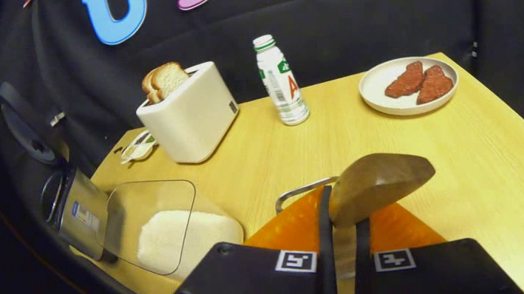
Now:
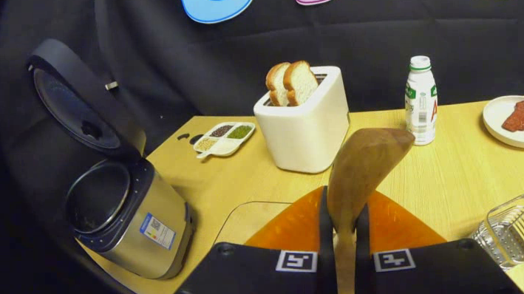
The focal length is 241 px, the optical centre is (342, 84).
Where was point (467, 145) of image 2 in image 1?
[344, 119]
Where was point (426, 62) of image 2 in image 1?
[268, 39]
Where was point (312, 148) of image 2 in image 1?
[184, 138]
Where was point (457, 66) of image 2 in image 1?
[346, 38]
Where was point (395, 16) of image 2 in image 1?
[267, 2]
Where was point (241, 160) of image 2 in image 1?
[154, 161]
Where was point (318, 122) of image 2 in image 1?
[182, 114]
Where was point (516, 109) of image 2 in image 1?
[404, 73]
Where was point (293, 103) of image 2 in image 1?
[161, 100]
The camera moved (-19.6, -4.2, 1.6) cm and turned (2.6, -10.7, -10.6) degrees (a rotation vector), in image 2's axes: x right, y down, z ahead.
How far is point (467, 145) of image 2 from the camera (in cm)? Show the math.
In image 1: (344, 119)
Lens distortion: too large to triangulate
Depth ≈ 45.2 cm
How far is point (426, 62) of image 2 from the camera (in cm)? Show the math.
In image 1: (268, 39)
Lens distortion: too large to triangulate
Depth ≈ 43.2 cm
